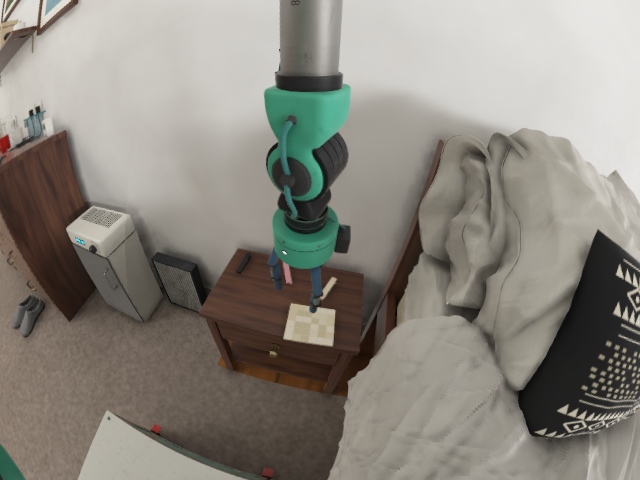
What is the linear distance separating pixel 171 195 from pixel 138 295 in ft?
1.648

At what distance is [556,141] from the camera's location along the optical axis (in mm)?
259

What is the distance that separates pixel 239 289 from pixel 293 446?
59.9 cm

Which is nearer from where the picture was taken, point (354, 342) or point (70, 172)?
point (354, 342)

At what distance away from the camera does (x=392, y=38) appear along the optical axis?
40.9 cm

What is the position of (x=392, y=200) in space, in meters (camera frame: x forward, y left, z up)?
(0.657, -0.199, 0.109)

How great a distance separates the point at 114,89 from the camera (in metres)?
0.532

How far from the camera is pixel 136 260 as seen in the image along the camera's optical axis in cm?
84.7

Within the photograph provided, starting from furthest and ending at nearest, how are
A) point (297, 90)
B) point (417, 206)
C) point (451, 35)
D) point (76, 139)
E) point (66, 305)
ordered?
point (66, 305) → point (76, 139) → point (417, 206) → point (451, 35) → point (297, 90)

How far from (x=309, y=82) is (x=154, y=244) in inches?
41.78

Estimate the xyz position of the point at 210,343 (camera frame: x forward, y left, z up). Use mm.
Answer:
(938, 474, -448)

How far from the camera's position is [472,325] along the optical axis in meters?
0.338

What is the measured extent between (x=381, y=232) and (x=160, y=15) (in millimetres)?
951

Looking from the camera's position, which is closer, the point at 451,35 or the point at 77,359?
the point at 451,35

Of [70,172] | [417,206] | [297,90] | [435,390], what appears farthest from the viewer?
[70,172]

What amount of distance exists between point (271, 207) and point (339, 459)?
695 millimetres

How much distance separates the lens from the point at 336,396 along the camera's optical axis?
835mm

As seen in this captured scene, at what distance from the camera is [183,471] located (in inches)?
13.01

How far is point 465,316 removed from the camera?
1.313ft

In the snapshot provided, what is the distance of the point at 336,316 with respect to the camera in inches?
25.94

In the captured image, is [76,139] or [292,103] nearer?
[292,103]

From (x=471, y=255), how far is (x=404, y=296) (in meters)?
0.322

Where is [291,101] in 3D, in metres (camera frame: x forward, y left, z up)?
(0.207, 0.027, 0.130)
